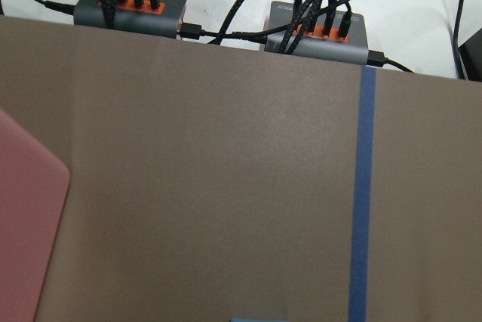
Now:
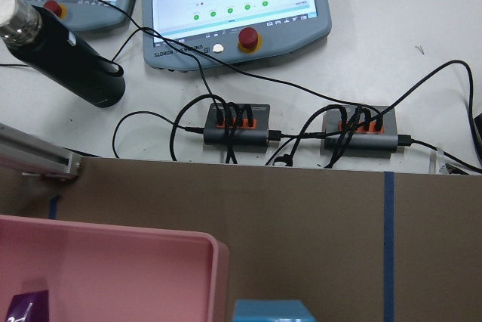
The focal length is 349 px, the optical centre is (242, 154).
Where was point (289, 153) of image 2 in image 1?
hidden
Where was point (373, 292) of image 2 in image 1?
[331, 261]
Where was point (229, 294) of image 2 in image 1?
[58, 258]
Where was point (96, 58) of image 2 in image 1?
out of view
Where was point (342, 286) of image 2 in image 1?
[279, 249]
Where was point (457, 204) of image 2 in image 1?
[468, 123]
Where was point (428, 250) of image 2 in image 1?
[425, 193]
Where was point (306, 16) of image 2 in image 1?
out of view
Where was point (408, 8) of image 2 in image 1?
out of view
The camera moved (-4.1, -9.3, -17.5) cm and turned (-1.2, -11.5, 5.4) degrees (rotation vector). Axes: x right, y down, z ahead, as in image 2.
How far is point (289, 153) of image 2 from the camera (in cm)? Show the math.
Match in image 1: hidden, so can't triangulate
Depth: about 50.8 cm
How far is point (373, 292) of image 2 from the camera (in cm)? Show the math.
Match in image 1: (331, 261)
Lens distortion: small
Without the rotation = (331, 261) rotated by (1.2, 11.5, -5.4) degrees = (420, 248)
Shift in x = 420 - 373 = 47 px
Pixels from centre = 420 - 242 = 178 px
Depth = (focal length * move right - pixels from centre * move ahead) / shift = (349 * (-4.1) - 178 * (-17.5)) / 47 = (-1430.9 - (-3115)) / 47 = 1684.1 / 47 = 35.8 cm
